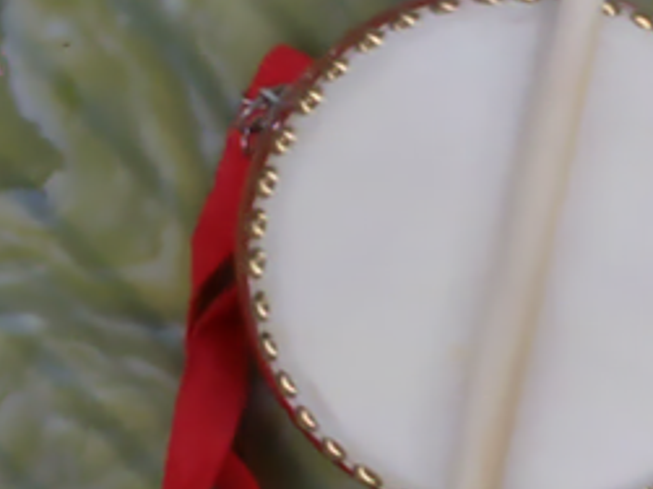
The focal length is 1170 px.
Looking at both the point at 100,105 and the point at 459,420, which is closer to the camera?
the point at 459,420

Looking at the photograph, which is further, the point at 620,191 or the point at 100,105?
the point at 100,105

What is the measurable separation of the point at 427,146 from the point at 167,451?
0.176 meters

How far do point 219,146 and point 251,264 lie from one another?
114 millimetres

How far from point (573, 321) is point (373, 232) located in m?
0.065

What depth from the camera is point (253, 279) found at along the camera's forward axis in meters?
0.353

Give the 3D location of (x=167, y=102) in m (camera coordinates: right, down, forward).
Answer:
(-0.061, -0.055, 0.457)

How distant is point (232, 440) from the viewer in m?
0.461

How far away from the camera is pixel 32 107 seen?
46.1 centimetres

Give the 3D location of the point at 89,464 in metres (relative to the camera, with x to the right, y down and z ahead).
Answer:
(-0.092, 0.086, 0.467)

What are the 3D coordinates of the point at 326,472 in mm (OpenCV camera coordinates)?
(0, 89, 463)

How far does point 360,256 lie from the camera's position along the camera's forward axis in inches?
13.63

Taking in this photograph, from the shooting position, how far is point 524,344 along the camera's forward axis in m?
0.338

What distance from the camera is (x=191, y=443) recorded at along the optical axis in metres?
0.441

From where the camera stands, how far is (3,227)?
1.524 ft

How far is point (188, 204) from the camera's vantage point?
459 mm

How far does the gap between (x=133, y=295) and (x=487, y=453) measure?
17.5cm

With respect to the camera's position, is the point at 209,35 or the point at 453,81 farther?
the point at 209,35

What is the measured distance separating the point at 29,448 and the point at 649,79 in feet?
0.913

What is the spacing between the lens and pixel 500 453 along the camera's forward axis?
0.345 m

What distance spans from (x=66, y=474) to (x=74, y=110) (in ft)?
0.465
